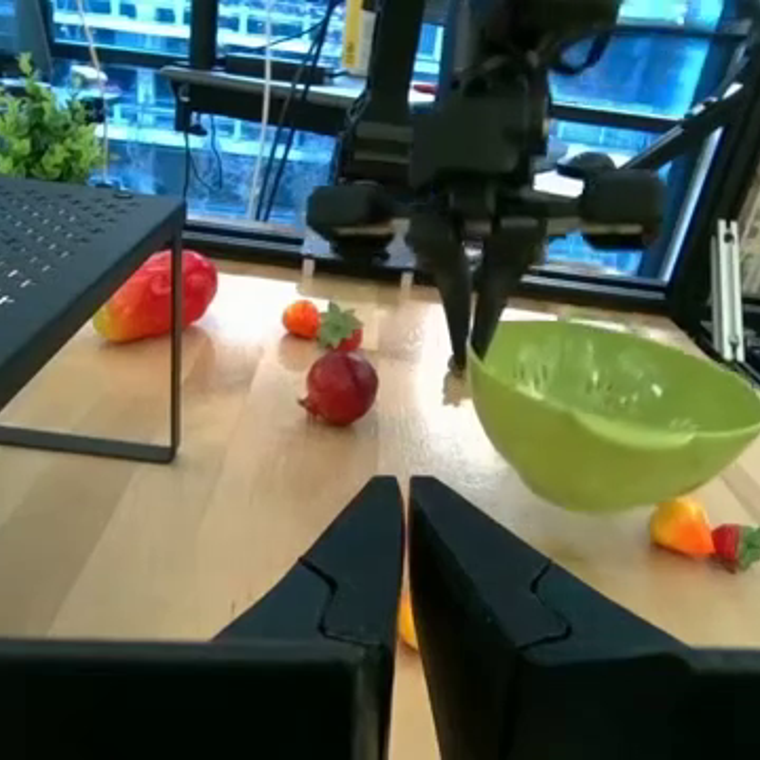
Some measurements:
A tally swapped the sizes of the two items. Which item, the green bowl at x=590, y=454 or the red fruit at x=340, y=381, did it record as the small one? the green bowl
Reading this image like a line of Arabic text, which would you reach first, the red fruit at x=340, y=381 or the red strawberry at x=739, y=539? the red strawberry
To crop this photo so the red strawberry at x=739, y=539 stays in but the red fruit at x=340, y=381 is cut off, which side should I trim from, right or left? left
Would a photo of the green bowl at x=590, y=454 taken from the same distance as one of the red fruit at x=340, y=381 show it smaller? no
